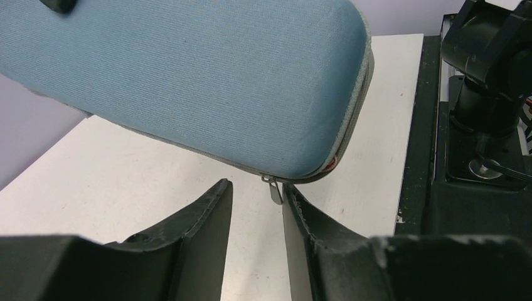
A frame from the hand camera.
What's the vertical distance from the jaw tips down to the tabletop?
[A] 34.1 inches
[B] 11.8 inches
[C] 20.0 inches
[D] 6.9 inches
[D]

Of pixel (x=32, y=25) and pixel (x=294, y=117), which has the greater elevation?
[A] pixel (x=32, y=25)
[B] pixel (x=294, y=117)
[A]

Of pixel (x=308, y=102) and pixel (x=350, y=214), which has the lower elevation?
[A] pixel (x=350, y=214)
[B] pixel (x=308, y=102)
[A]

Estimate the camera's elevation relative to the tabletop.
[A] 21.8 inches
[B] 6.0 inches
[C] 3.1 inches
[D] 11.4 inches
[D]

